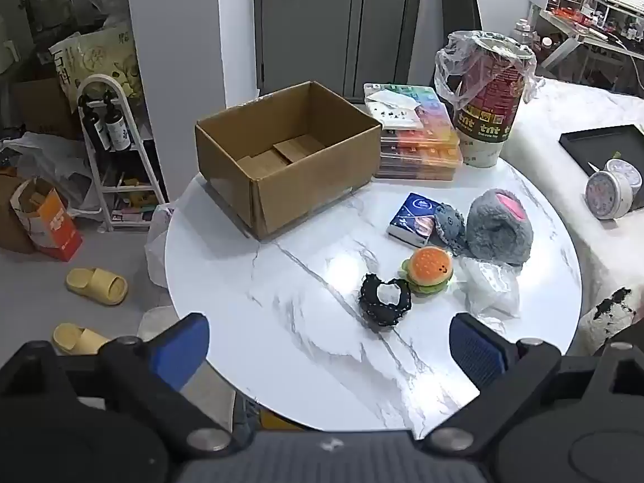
Suppose someone pokes the burger plush at (429, 269) so it slides left in the picture; does it go away from the centre or toward the centre of the frame?
Answer: Toward the centre
Gust hitting the small grey plush at (497, 228) on its outward-facing side: would it move right or left in the photo?
Answer: Left
From which side should air be blown at the small grey plush at (497, 228) to move it away from the photo's middle, right or left?
Answer: Left
